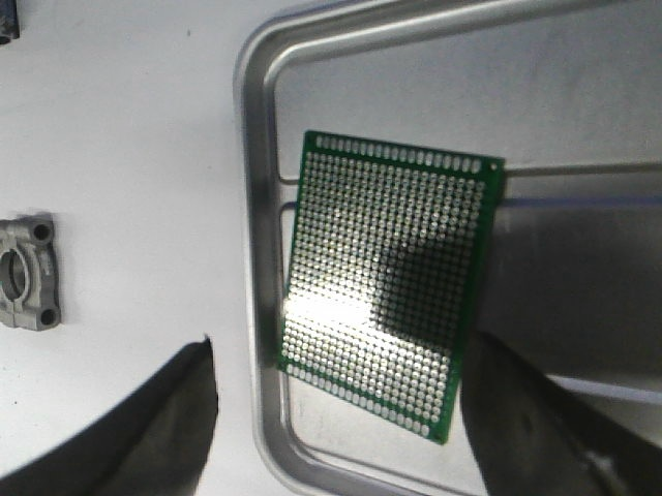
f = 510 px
Depth-wise, along the approach, the green circuit board @ x=394, y=219 lies in front of the fingers by 4 cm.
To line the gripper up with the silver metal tray @ x=543, y=85 in its own frame, it must move 6 cm up.
Depth-wise, along the approach, the silver metal tray @ x=543, y=85 lies in front of the fingers by 3 cm.
Aiming the end effector at the green circuit board @ x=394, y=219 requires, in the camera image, a move up.
With respect to the gripper tips, the lateral displacement of the silver metal tray @ x=543, y=85 is 5 cm to the right.
In the photo, the green circuit board @ x=394, y=219 is found to the right of the gripper.
